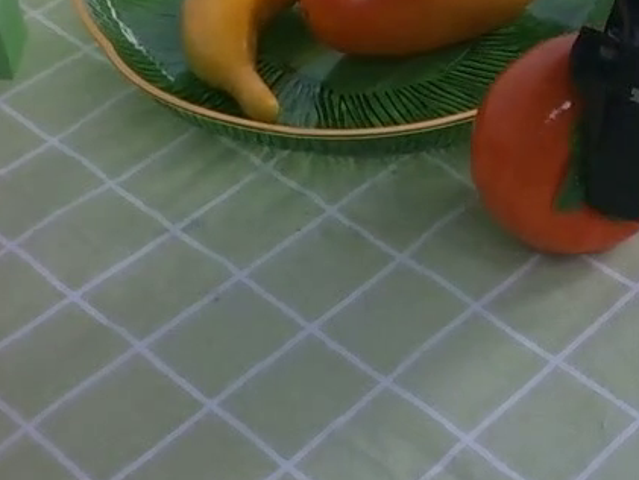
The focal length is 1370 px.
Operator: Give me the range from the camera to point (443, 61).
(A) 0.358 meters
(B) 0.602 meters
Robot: B
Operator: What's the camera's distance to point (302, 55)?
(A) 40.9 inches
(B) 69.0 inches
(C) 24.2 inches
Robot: C
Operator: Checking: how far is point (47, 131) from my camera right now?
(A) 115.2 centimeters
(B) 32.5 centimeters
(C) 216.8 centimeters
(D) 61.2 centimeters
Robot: D
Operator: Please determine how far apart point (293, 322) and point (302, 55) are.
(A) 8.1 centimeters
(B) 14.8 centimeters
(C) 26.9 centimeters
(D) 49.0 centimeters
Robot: B
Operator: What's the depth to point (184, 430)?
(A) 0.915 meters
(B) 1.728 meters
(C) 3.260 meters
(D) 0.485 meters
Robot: D
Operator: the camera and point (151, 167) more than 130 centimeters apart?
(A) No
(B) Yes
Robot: A
